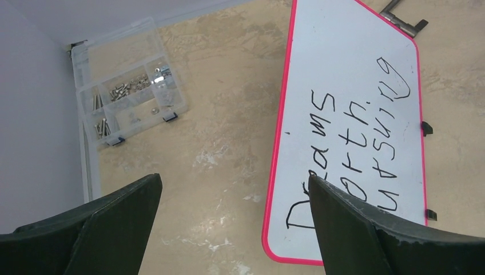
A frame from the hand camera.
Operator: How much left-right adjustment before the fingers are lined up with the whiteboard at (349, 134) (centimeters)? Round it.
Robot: 15 right
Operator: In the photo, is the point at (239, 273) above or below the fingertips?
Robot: below
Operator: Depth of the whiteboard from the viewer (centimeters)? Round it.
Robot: 34
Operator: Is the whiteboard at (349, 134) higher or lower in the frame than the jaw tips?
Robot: higher
